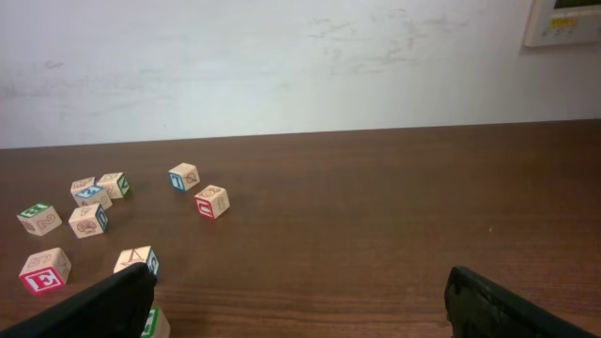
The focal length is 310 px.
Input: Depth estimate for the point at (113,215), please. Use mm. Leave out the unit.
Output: 433
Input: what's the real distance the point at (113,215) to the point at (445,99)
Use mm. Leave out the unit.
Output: 601
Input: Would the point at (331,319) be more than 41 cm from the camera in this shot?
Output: no
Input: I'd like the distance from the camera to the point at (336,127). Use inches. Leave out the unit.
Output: 24.6
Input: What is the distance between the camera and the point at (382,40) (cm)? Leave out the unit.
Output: 53.4
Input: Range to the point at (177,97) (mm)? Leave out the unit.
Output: 611
